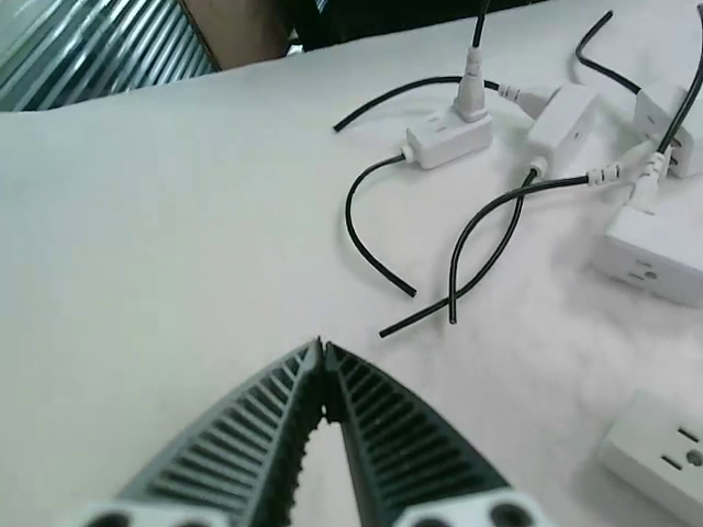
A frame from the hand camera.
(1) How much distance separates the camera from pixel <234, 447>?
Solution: About 9.1 centimetres.
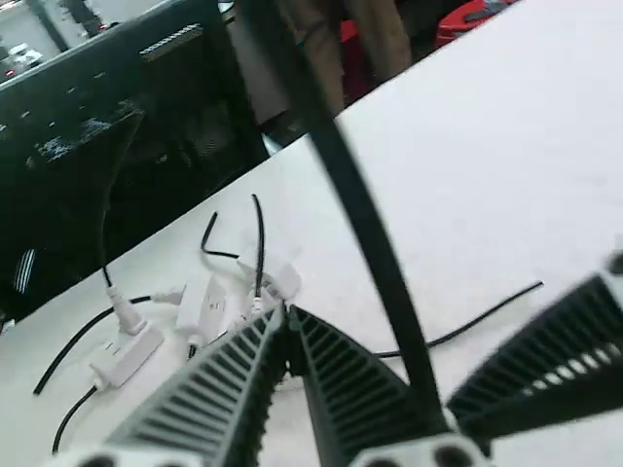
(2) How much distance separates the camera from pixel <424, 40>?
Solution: About 229.6 centimetres.
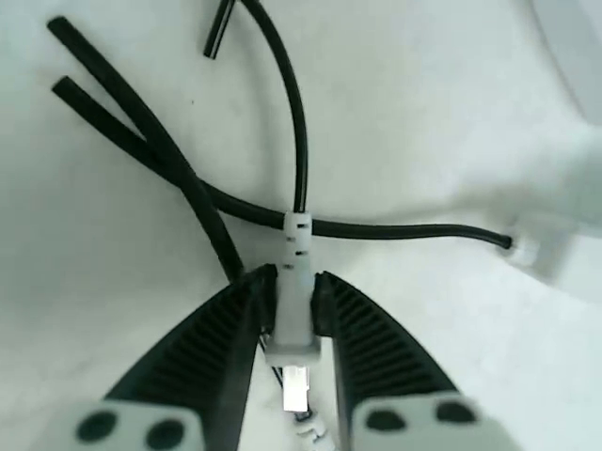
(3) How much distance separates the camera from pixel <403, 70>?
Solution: About 12.5 centimetres.
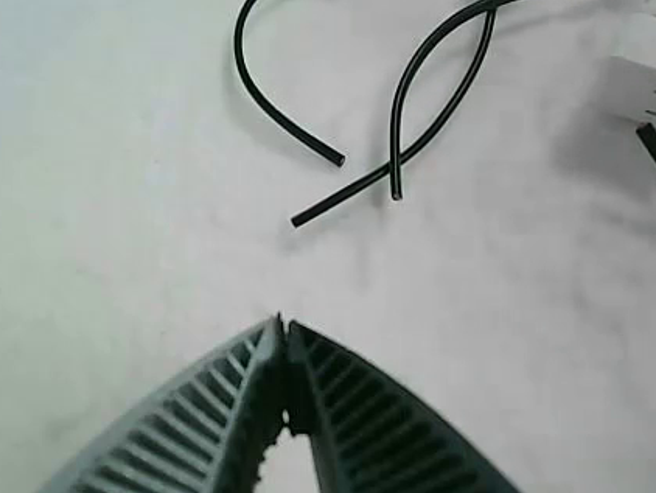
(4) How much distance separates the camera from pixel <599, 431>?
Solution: About 18.9 centimetres.
